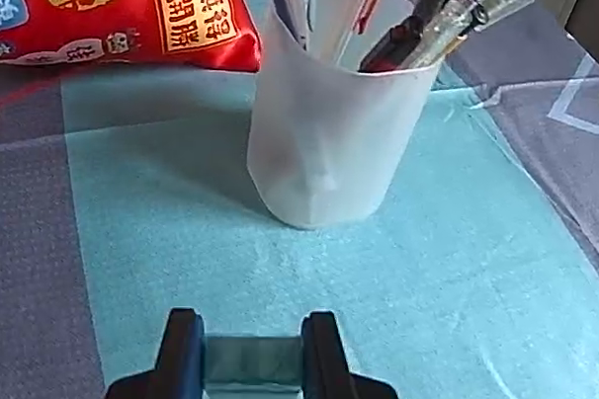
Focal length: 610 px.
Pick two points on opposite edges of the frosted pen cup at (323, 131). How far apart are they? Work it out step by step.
Actual size ≈ 6.9 cm
Endpoints: (253, 110), (402, 156)
Size in pixels = √((402 - 253)² + (156 - 110)²) = 156 px
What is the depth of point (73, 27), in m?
0.28
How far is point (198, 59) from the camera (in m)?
0.34
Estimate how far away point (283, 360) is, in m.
0.12
